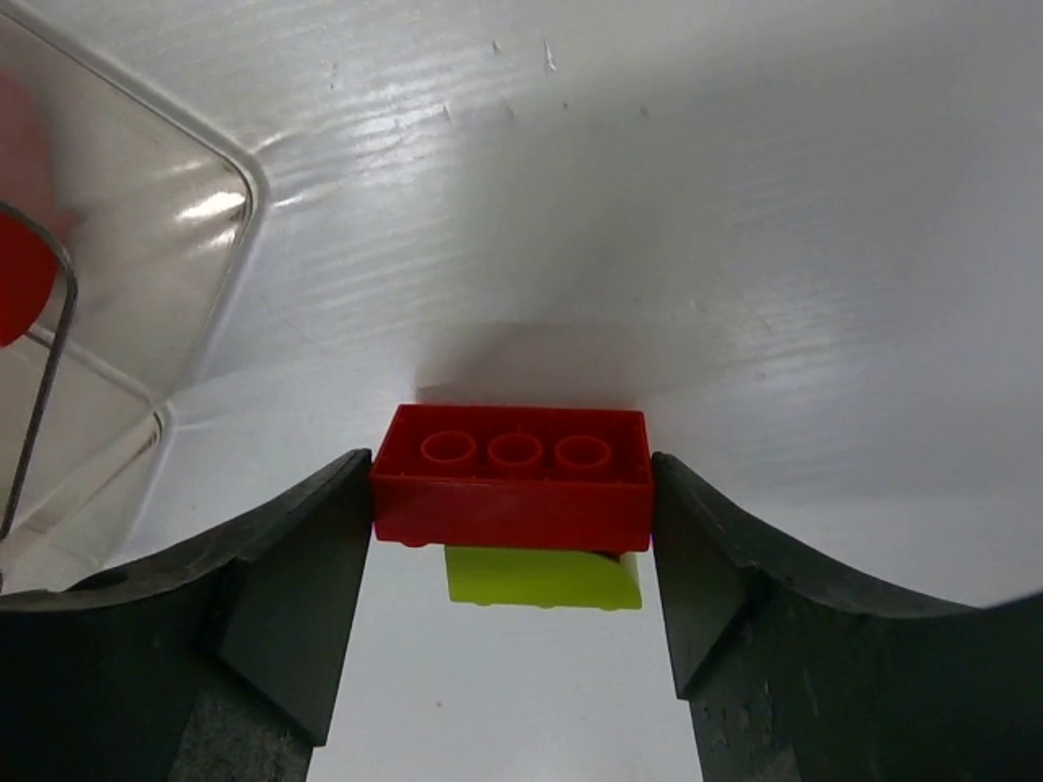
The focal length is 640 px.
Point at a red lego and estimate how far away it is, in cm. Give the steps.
Pixel: (465, 476)
Edge pixels: (509, 545), (514, 407)
Size in pixels = sqrt((514 - 509)^2 + (545 - 407)^2) = 138 px
Actual size ≈ 3.4 cm
Distance from the camera = focal length * actual size / size in pixels = 640 * 3.4 / 138 = 15.8 cm
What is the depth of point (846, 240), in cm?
14.2
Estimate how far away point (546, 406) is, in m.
0.170
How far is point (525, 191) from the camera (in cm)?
14.4
